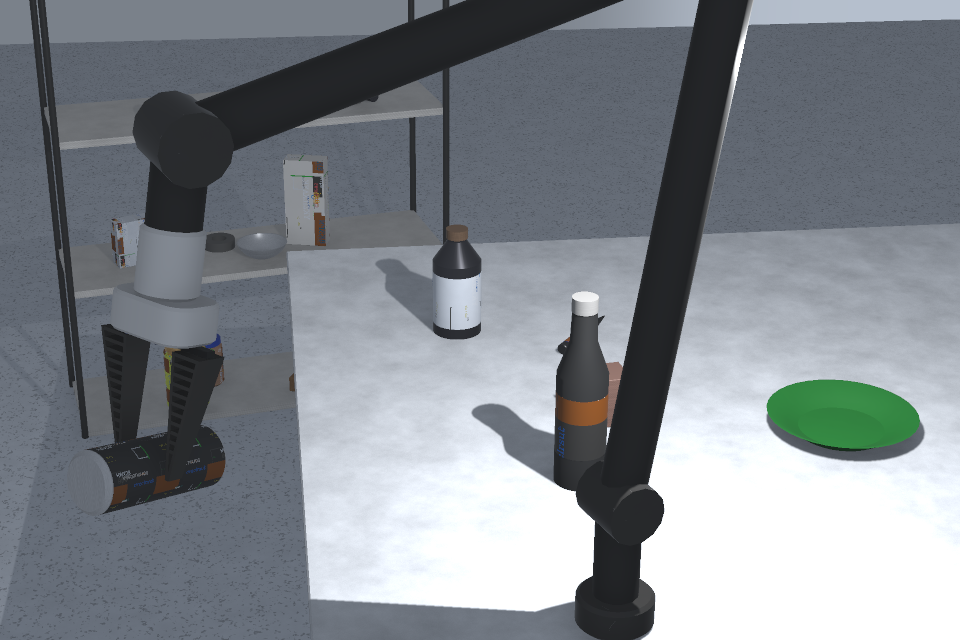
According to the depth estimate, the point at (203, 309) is 1.33 m from the camera.
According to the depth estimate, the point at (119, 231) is 3.38 m from the camera.
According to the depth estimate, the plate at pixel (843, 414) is 2.11 m from the camera.
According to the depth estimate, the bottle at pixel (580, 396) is 1.89 m from the camera.
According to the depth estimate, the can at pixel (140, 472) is 1.34 m from the camera.
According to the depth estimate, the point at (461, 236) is 2.27 m from the camera.
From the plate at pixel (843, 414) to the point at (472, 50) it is 0.93 m.
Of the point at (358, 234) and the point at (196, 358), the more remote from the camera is the point at (358, 234).
